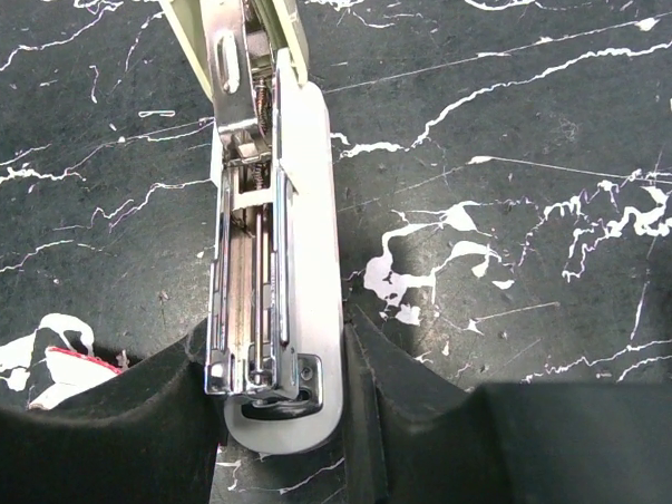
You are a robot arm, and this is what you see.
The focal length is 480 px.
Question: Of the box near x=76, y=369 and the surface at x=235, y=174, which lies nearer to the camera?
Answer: the surface at x=235, y=174

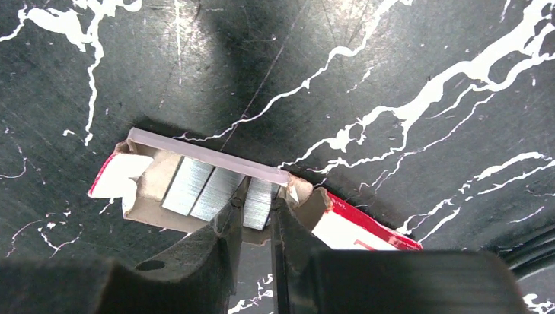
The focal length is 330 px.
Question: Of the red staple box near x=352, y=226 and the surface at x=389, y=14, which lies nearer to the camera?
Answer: the surface at x=389, y=14

